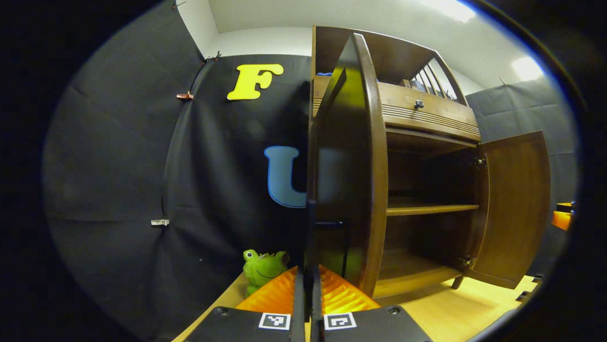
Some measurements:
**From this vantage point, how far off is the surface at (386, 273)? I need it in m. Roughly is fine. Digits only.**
0.48

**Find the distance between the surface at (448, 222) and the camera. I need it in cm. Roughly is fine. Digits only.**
48

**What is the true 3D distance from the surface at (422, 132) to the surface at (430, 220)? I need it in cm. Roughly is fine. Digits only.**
49

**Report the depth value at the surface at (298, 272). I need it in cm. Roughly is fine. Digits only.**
11

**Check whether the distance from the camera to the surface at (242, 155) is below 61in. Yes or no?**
Yes

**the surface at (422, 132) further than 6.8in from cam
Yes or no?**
Yes

